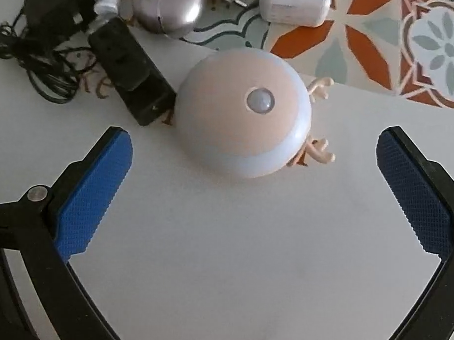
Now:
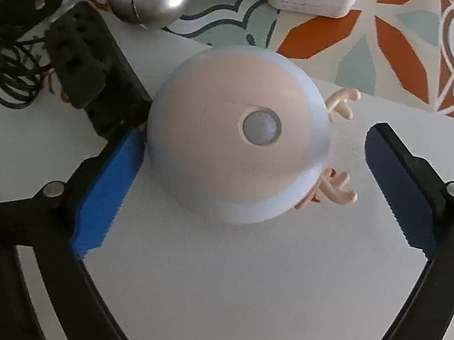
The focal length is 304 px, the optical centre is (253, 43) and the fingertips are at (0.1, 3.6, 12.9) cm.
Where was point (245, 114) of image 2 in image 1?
[249, 92]
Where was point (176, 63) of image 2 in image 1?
[193, 64]
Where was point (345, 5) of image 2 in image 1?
[319, 17]
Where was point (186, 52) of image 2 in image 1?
[199, 56]
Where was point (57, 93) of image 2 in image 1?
[92, 91]
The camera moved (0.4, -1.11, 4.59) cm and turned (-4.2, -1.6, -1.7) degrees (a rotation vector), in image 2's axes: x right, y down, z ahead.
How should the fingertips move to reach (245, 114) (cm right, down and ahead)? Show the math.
In image 1: (249, 92)
Lens distortion: small
Corrected for the turn = (249, 92) rotated by (4.2, 1.6, 1.7) degrees = (256, 69)
Disparity in y = 69 − 114 = -45 px
Pixels from centre = 69 − 43 = 26 px
Depth = (focal length × move down − pixels from centre × move ahead) / disparity = (304 × (-1.11) − 26 × 4.59) / (-45) = (-337.44 − 119.34) / (-45) = -456.78 / (-45) = 10.2 cm
Right of the camera = (x − centre x) × depth / focal length = (245 − 253) × 10.2 / 304 = -0.3 cm
Down from the camera = (y − centre y) × depth / focal length = (114 − 43) × 10.2 / 304 = 2.4 cm
Offset = (right, down, depth) − fingertips = (-0.3, 2.4, 10.2) − (0.1, 3.6, 12.9) = (-0.4, -1.2, -2.7) cm
Would closing now pinch that exact spot? no
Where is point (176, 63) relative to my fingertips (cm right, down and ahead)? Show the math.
In image 1: (193, 64)
Lens distortion: small
Corrected for the turn = (193, 64) rotated by (4.2, 1.6, 1.7) degrees = (202, 40)
Disparity in x = 202 − 176 = 26 px
Pixels from centre = 202 − 253 = -51 px
Depth = (focal length × move right − pixels from centre × move ahead) / disparity = (304 × 0.4 − (-51) × 4.59) / 26 = (121.6 − (-234.09)) / 26 = 355.69 / 26 = 13.7 cm
Right of the camera = (x − centre x) × depth / focal length = (176 − 253) × 13.7 / 304 = -3.5 cm
Down from the camera = (y − centre y) × depth / focal length = (63 − 43) × 13.7 / 304 = 0.9 cm
Offset = (right, down, depth) − fingertips = (-3.5, 0.9, 13.7) − (0.1, 3.6, 12.9) = (-3.6, -2.7, 0.8) cm
Would closing now pinch that exact spot? no
